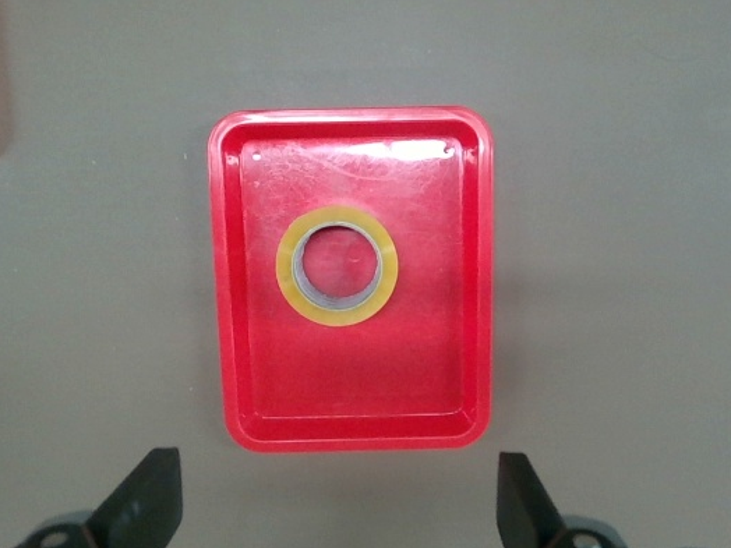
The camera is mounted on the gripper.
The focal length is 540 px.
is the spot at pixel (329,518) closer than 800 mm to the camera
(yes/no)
Yes
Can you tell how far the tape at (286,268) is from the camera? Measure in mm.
495
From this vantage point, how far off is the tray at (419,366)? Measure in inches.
22.0
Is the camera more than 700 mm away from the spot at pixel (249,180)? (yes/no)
No
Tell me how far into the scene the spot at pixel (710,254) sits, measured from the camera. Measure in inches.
21.1
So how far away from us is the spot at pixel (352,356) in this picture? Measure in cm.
55.8
